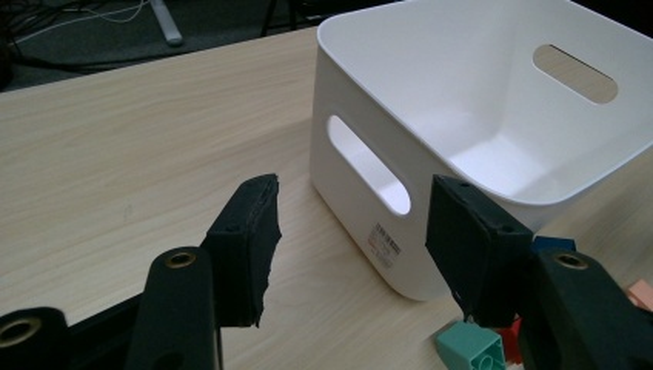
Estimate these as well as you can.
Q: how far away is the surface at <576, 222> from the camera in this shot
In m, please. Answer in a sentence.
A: The camera sees the surface at <576, 222> at a depth of 0.332 meters.
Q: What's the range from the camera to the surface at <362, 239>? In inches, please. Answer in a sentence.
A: The camera is separated from the surface at <362, 239> by 10.3 inches.
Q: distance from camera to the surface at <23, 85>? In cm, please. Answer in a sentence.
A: The surface at <23, 85> sits 128.4 centimeters from the camera.
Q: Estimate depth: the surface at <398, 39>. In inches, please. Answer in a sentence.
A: The camera is separated from the surface at <398, 39> by 11.1 inches.
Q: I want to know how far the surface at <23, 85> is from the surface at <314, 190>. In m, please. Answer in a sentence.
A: A straight line from the surface at <23, 85> to the surface at <314, 190> would be 1.556 meters long.
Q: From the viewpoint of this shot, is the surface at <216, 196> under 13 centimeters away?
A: no
